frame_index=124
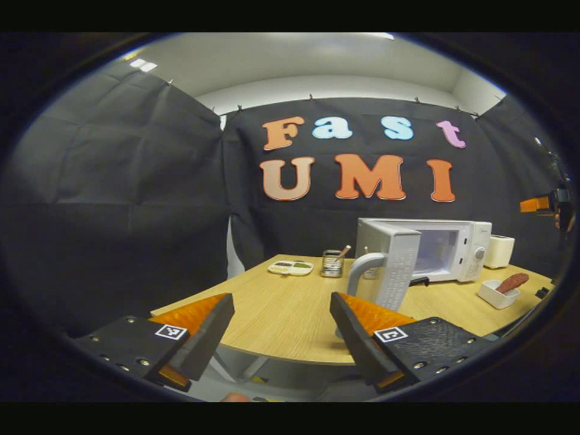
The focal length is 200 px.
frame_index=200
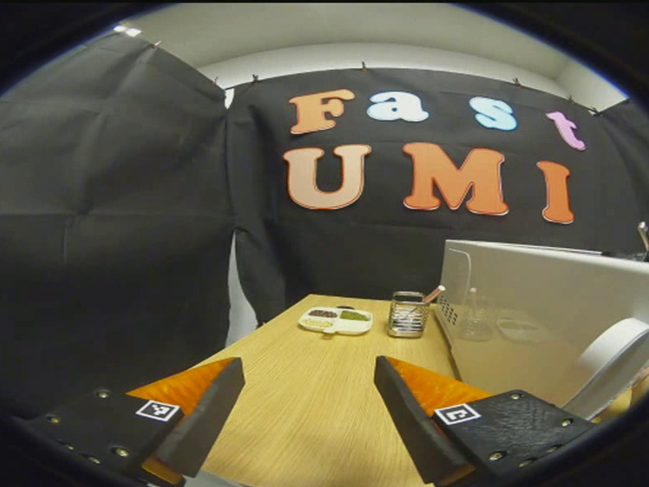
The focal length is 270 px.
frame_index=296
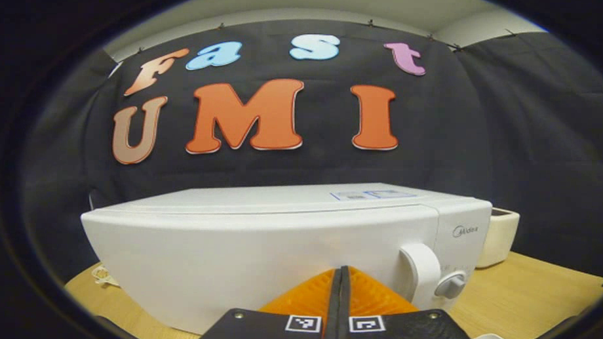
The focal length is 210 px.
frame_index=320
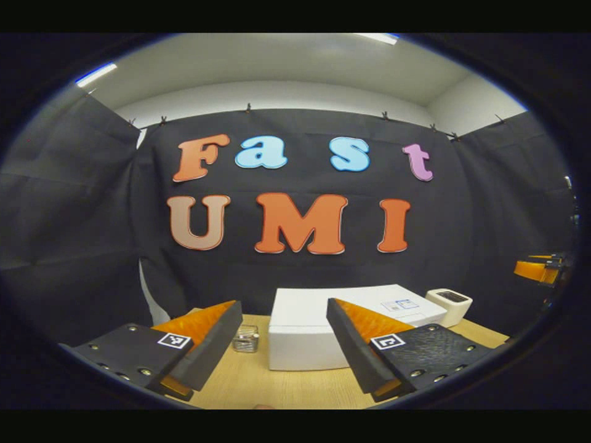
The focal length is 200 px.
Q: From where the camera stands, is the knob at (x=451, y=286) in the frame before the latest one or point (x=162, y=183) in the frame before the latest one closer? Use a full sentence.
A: From the camera's viewpoint, the closer of the knob at (x=451, y=286) in the frame before the latest one and point (x=162, y=183) in the frame before the latest one is the knob at (x=451, y=286) in the frame before the latest one.
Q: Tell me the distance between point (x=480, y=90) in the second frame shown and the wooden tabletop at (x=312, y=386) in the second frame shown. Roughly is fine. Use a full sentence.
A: Going straight from point (x=480, y=90) in the second frame shown to the wooden tabletop at (x=312, y=386) in the second frame shown covers 48 in.
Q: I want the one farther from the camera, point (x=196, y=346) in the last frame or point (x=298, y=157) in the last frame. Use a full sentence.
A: Looking at point (x=196, y=346) in the last frame and point (x=298, y=157) in the last frame, the one further back is point (x=298, y=157) in the last frame.
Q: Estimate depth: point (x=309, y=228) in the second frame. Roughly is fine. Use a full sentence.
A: From the lens, point (x=309, y=228) in the second frame is about 38 in away.
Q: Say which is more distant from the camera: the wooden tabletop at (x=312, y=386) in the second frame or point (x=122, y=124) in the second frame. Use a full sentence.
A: Of the wooden tabletop at (x=312, y=386) in the second frame and point (x=122, y=124) in the second frame, the more remote from the camera is point (x=122, y=124) in the second frame.
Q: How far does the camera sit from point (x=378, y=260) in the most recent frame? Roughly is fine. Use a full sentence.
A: The camera's distance to point (x=378, y=260) in the most recent frame comes out to 29 in.
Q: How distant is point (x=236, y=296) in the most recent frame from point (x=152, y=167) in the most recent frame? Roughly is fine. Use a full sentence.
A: The estimated distance from point (x=236, y=296) in the most recent frame to point (x=152, y=167) in the most recent frame is 36 in.
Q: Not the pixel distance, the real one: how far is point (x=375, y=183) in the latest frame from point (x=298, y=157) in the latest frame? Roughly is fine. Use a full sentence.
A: Taking depth into account, point (x=375, y=183) in the latest frame and point (x=298, y=157) in the latest frame are 14 in apart.
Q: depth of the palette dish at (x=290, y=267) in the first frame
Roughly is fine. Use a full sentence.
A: The z-distance from the camera to the palette dish at (x=290, y=267) in the first frame is 29 in.
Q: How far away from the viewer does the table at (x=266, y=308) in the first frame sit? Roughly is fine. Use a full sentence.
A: The table at (x=266, y=308) in the first frame appears at a camera distance of 16 in.
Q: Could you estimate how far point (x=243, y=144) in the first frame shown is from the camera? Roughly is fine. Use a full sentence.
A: The z-distance from the camera to point (x=243, y=144) in the first frame shown is 48 in.
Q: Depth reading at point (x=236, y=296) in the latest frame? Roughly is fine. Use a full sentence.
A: Looking through the camera, point (x=236, y=296) in the latest frame is about 31 in away.
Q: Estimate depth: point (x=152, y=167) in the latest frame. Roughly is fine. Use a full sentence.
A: The camera sees point (x=152, y=167) in the latest frame at a depth of 33 in.
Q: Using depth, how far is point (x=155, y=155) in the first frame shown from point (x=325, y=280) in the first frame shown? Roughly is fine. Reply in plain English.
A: Straight-line distance, point (x=155, y=155) in the first frame shown to point (x=325, y=280) in the first frame shown: 37 in.
